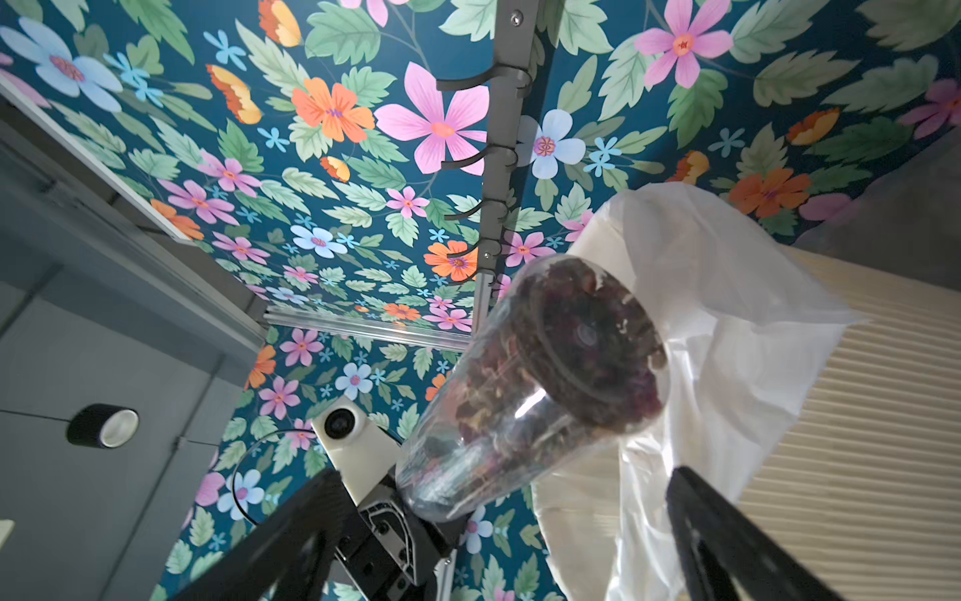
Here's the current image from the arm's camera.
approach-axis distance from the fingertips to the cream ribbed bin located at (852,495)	48 millimetres
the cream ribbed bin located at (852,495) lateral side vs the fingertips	right
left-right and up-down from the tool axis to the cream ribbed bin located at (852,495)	right by 179 millimetres and down by 74 millimetres
